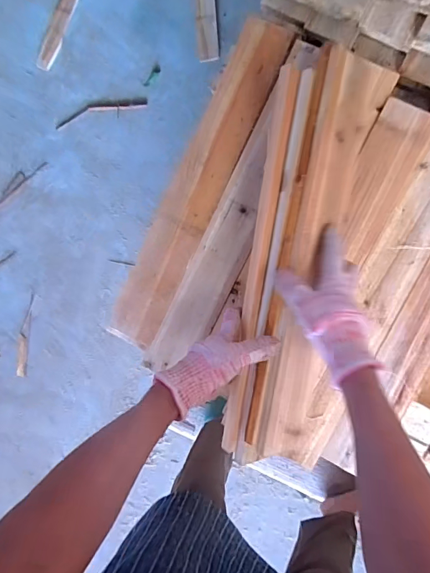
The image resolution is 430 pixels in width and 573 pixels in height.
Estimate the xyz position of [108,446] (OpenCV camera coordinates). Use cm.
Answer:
(-9.8, 14.8, 35.6)

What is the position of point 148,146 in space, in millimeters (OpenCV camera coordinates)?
(-265, -560, 1541)

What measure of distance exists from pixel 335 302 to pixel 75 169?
4.579ft

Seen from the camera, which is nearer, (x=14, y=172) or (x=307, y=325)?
(x=307, y=325)

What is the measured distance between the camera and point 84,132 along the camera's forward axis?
1.541 meters

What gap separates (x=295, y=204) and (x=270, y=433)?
0.285 meters

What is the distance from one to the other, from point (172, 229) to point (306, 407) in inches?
12.15

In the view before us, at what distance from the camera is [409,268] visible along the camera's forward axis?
0.514 metres

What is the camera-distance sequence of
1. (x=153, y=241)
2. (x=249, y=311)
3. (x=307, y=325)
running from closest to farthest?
(x=307, y=325)
(x=249, y=311)
(x=153, y=241)

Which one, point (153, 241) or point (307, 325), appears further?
point (153, 241)

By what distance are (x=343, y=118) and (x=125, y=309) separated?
38.7cm

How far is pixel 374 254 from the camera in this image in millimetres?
521

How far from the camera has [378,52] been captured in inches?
21.04

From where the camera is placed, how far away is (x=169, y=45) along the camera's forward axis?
1.474m

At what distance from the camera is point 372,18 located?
1.572ft

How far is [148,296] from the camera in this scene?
1.857 ft

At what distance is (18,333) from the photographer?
1.627 metres

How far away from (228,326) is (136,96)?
1348 millimetres

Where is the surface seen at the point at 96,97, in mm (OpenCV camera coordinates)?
(-471, -747, 1524)

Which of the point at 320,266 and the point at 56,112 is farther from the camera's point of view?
the point at 56,112

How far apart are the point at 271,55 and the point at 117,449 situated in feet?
1.709

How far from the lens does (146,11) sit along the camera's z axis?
57.37 inches

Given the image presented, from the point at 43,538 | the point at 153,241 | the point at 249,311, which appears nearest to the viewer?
the point at 43,538
